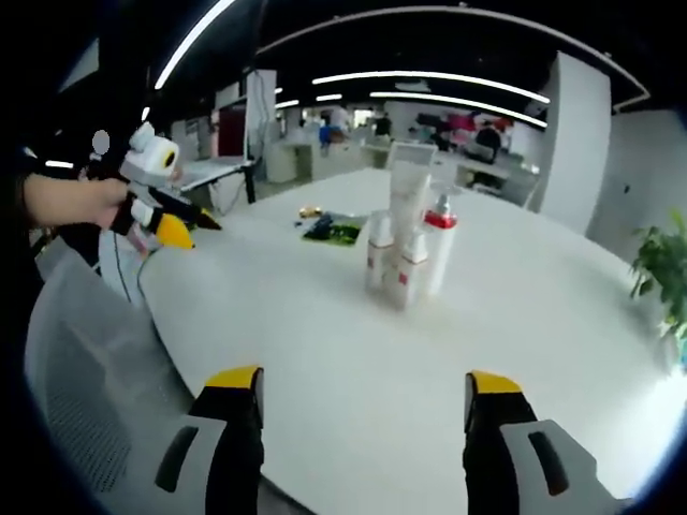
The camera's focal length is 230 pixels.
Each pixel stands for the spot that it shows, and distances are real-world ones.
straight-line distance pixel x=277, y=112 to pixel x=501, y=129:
4.42 m
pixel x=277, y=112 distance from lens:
3.76 m
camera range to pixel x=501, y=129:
2.85 m
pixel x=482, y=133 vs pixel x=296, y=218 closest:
pixel x=296, y=218
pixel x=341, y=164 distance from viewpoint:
2.66 m
